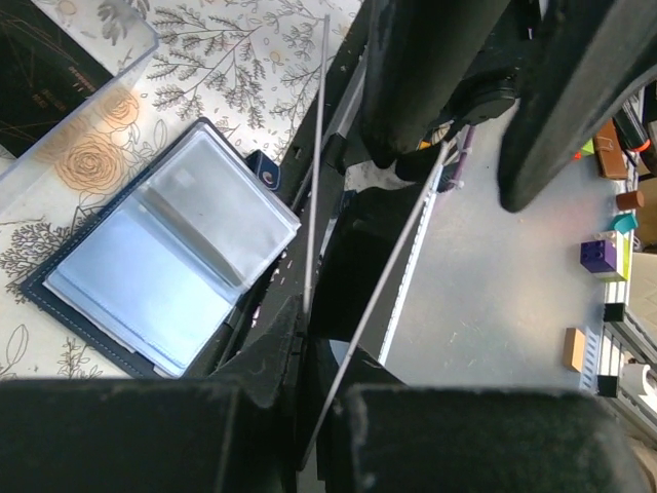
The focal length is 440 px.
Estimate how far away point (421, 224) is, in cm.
42.7
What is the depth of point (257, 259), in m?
0.30
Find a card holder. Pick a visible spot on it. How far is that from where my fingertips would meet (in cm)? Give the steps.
Where the fingertips would meet: at (307, 307), depth ≈ 14.9 cm
Card holder: at (147, 277), depth ≈ 26.5 cm
Forward = object depth - fingertip depth = 26.5 - 14.9 = 11.6 cm
Right of the fingertips ≈ -9.8 cm
Down from the fingertips ≈ -0.3 cm
Total distance = √(forward² + right² + down²) = √(11.6² + (-9.8)² + (-0.3)²) = 15.2 cm
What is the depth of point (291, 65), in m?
0.37
